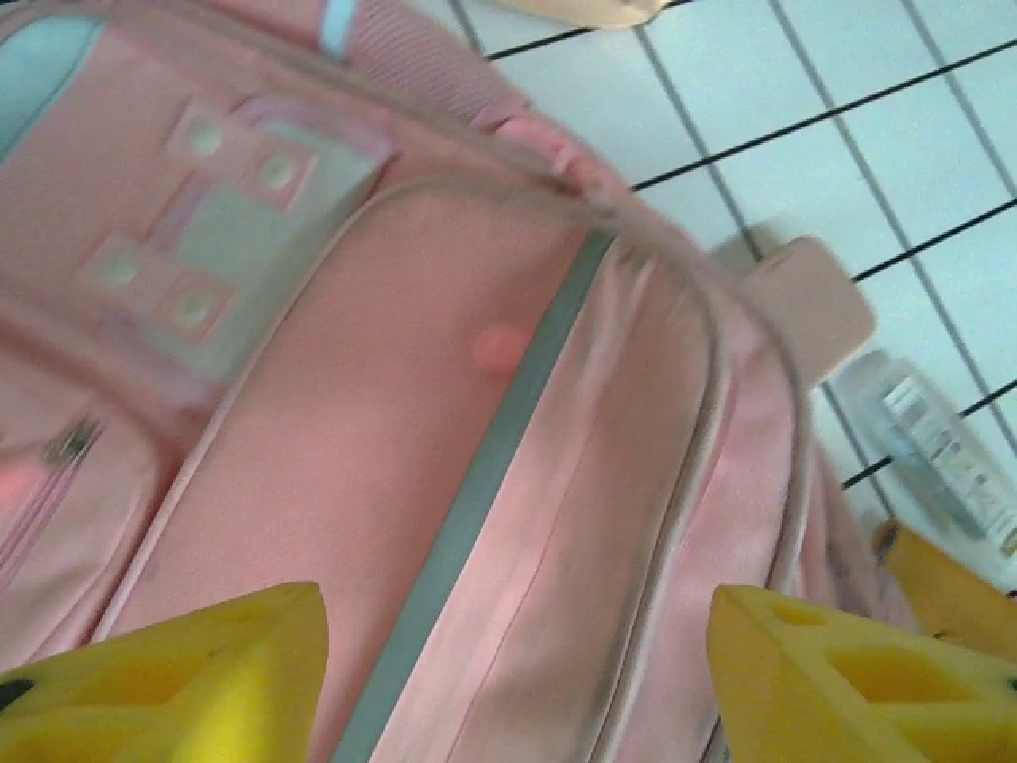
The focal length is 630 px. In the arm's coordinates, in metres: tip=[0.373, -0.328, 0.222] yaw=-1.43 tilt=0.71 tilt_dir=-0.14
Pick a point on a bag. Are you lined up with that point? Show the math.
Bag: at (347, 333)
Going straight down, the gripper lands at: (422, 560)
Offset right in the image ≈ -0.030 m
Offset up in the image ≈ 0.081 m
Image right, in the arm's axes = (cos(yaw), sin(yaw)) = (cos(-1.43), sin(-1.43)) = (0.140, -0.990)
Image up, in the arm's axes = (-sin(yaw), cos(yaw)) = (0.990, 0.140)
Move = offset right · image right + offset up · image up = -0.030 · (0.140, -0.990) + 0.081 · (0.990, 0.140) = (0.076, 0.041) m
Target = tip + move = (0.373, -0.328) + (0.076, 0.041) = (0.449, -0.287) m
Length of the move = √(0.076² + 0.041²) = 0.086 m
Lined up (within 0.02 m)? 0.086 ≥ 0.02, so no
